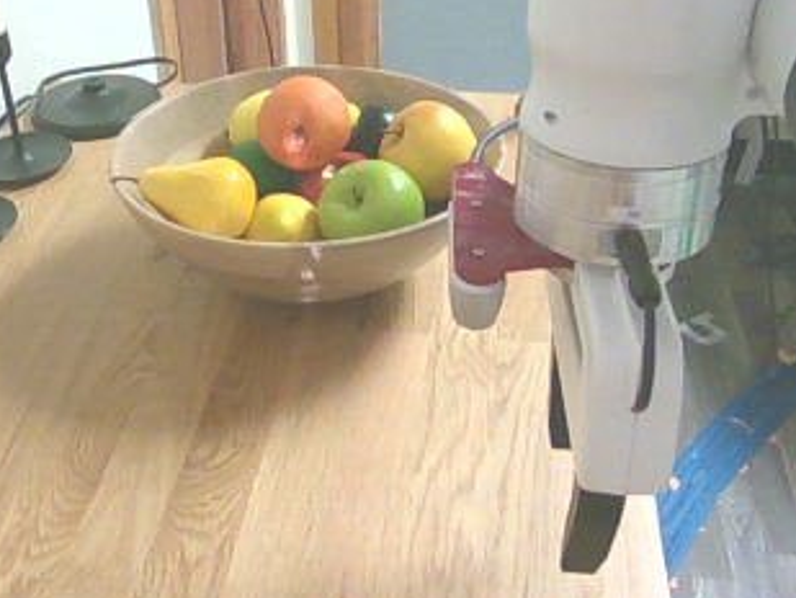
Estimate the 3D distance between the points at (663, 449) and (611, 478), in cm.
2.4
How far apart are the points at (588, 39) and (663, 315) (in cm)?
11.2
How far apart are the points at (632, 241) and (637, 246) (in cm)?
0.3
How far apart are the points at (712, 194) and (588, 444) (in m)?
0.12
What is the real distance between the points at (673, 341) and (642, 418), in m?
0.03
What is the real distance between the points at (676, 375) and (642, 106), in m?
0.10
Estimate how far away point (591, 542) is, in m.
0.49
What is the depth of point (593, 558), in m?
0.49
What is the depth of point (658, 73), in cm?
38.6
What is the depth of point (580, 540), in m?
0.49
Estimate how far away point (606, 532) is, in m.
0.48
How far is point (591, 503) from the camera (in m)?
0.47
